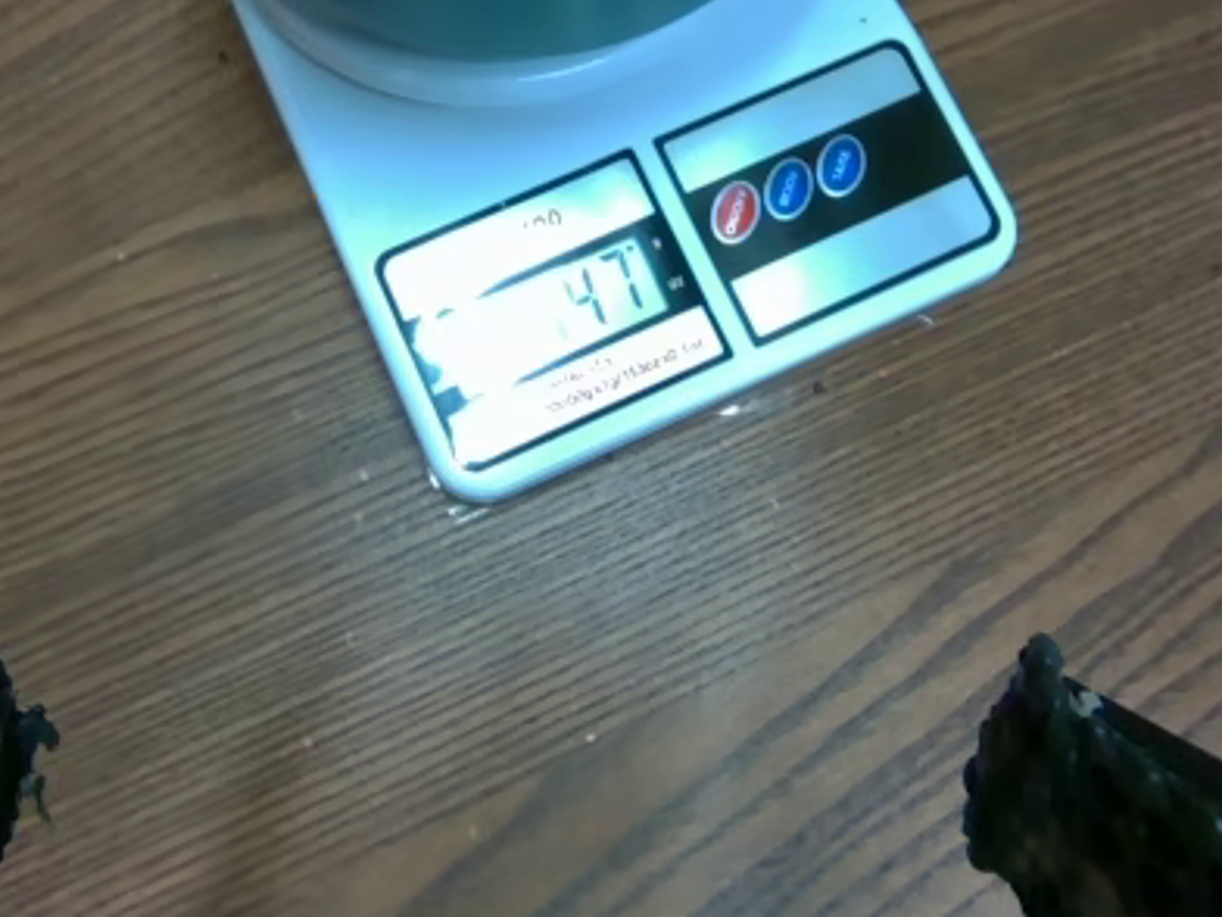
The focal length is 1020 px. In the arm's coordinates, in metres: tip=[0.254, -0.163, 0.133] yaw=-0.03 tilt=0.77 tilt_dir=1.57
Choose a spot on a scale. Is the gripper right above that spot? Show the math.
Scale: pixel (637, 216)
Where the gripper would land: (533, 701)
Offset right in the image ~ 0.024 m
Offset up in the image ~ 0.110 m
Image right, in the arm's axes = (cos(yaw), sin(yaw)) = (cos(-0.03), sin(-0.03)) = (1.000, -0.030)
Image up, in the arm's axes = (-sin(yaw), cos(yaw)) = (0.030, 1.000)
Move = offset right * image right + offset up * image up = 0.024 * (1.000, -0.030) + 0.110 * (0.030, 1.000) = (0.027, 0.109) m
Goal = tip + move = (0.254, -0.163) + (0.027, 0.109) = (0.281, -0.054) m
Distance to move = sqrt(0.027**2 + 0.109**2) = 0.112 m
Lined up (within 0.02 m)? 0.112 >= 0.02, so no
